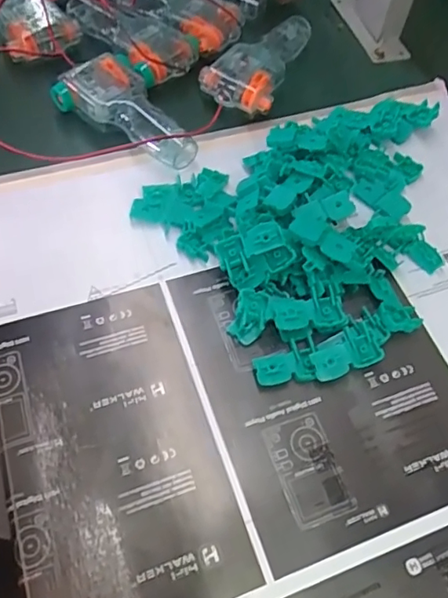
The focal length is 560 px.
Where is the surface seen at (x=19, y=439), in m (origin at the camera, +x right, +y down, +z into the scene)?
(-0.110, 0.075, 0.307)

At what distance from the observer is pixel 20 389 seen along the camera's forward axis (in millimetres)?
319

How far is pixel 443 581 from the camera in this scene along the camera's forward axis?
0.928 ft

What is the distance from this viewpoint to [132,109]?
0.409 m

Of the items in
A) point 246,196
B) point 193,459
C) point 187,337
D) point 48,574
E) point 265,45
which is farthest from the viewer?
point 265,45

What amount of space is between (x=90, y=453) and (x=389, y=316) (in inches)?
7.54

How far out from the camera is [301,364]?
33.3cm

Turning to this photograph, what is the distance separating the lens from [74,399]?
1.048ft

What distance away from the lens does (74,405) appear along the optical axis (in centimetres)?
31.8

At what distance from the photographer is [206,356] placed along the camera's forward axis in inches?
13.23

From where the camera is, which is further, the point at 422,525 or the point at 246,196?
the point at 246,196

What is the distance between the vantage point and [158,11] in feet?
1.564

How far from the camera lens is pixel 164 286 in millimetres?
362

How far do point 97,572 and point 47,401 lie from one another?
0.304 feet

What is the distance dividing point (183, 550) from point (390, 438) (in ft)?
0.420

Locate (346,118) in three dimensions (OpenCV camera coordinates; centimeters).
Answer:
(9.8, -14.5, 44.2)

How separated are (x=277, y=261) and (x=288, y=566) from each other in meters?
0.168

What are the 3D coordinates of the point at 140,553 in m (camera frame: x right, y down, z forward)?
(-0.041, 0.125, 0.282)

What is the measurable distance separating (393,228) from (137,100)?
0.685ft

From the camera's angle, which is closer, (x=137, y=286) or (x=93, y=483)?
(x=93, y=483)

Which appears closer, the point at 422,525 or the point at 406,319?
the point at 422,525

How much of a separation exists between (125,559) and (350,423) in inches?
5.45

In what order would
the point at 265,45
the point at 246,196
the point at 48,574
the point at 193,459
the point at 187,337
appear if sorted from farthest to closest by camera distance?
the point at 265,45 > the point at 246,196 > the point at 187,337 > the point at 193,459 > the point at 48,574
